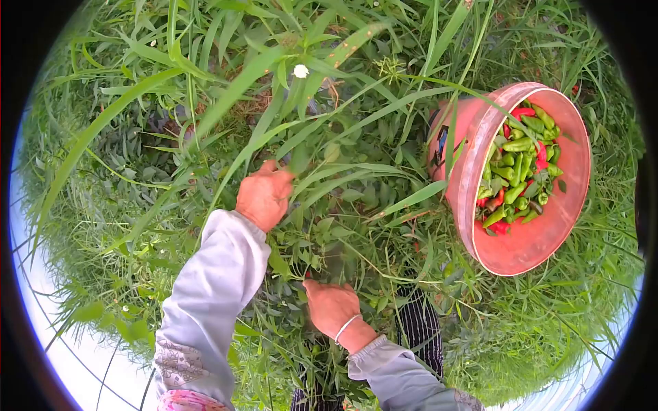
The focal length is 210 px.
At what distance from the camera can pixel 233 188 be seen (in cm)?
32.3

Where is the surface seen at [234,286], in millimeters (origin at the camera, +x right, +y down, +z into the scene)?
(-126, 105, 239)

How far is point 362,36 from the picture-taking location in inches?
4.59

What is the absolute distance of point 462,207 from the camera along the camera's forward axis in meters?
0.240

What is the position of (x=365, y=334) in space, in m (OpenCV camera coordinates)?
(0.049, 0.187, 0.263)

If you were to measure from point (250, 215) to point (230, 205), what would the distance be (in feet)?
0.232

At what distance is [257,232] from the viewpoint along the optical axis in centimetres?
26.1

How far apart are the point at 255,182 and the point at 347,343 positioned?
0.865 ft

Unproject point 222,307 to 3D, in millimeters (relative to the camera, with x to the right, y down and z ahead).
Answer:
(-140, 131, 220)

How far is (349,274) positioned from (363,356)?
0.188 m

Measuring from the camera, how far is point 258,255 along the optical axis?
24.8 centimetres

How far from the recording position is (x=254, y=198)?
0.266m

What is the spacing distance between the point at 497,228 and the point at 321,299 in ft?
1.212

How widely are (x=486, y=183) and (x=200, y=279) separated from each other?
477 mm

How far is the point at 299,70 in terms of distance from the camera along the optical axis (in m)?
0.112

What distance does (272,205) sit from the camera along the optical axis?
10.72 inches

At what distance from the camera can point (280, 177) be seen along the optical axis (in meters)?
0.278
